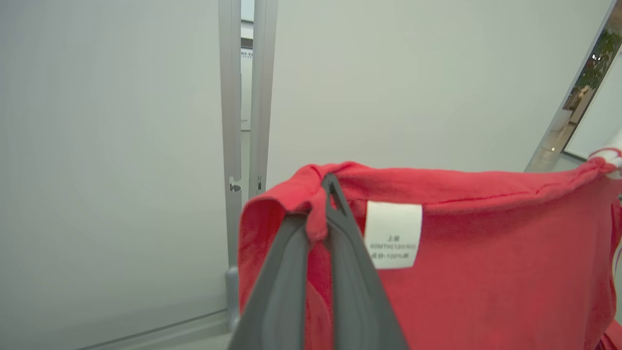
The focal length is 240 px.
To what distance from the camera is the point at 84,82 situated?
31.7 centimetres

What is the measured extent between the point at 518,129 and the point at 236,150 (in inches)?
32.91

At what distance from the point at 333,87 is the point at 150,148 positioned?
346mm

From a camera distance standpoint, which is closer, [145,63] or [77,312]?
[145,63]

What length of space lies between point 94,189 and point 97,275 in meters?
0.213

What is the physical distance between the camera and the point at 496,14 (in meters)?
0.500

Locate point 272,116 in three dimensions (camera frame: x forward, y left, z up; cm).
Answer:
(44.4, 7.3, 9.3)

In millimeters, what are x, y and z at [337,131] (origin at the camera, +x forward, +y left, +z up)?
(510, -56, 73)

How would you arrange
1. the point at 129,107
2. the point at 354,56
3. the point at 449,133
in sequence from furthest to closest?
1. the point at 449,133
2. the point at 354,56
3. the point at 129,107

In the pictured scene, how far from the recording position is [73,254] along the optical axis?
0.432 meters

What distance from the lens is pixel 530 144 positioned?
0.778 meters

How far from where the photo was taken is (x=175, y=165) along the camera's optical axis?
427 millimetres

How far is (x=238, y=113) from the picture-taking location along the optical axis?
16.52 inches

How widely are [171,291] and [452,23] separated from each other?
2.847ft

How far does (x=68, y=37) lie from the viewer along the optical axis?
297mm

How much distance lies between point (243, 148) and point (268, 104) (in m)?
0.098

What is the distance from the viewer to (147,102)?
1.171 ft

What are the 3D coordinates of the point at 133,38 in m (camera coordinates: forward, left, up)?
(0.315, 0.246, 0.175)

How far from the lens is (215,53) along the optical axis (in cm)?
35.8

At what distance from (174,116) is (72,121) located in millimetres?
141

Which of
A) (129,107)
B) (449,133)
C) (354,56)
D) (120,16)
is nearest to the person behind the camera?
(120,16)

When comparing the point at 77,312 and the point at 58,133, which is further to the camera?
the point at 77,312

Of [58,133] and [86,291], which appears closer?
[58,133]
